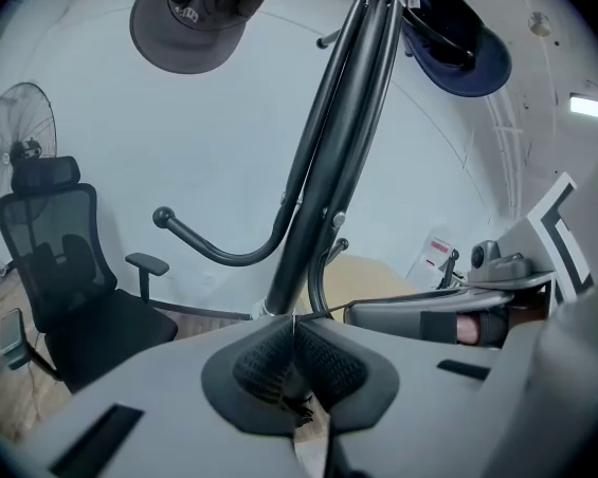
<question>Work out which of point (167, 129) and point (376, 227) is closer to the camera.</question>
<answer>Point (167, 129), by the look of it.</answer>
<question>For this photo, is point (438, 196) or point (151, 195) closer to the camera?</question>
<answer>It's point (151, 195).</answer>
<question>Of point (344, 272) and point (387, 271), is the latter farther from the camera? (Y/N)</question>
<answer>Y.</answer>
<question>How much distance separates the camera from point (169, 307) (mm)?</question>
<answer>1035 mm from the camera.</answer>
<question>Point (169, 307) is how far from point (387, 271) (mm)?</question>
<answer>About 1867 mm.</answer>
